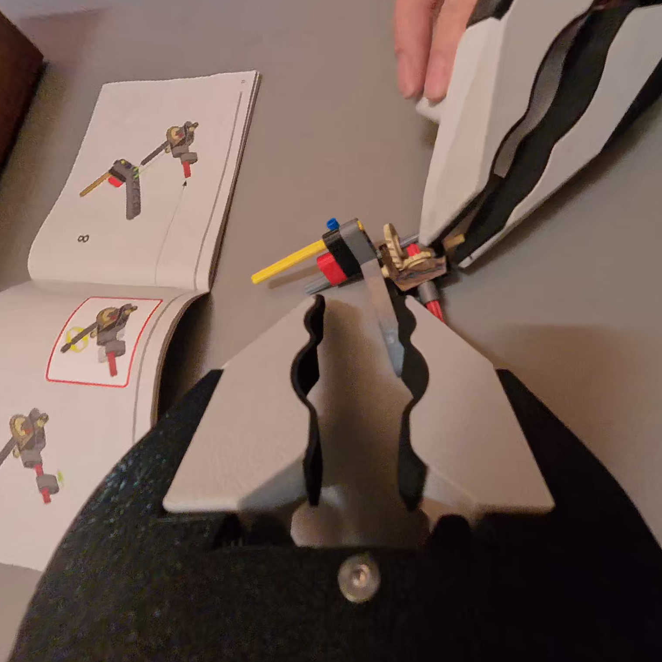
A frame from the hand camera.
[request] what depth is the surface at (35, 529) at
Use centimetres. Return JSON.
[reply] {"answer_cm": 15.8}
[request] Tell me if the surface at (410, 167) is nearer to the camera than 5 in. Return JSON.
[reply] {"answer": false}
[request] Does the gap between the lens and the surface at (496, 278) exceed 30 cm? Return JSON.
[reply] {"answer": false}
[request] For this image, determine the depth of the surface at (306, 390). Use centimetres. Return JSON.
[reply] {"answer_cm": 10.6}
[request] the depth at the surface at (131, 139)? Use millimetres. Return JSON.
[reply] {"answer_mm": 220}
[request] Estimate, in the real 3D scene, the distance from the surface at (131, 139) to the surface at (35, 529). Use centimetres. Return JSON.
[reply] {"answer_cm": 20.5}
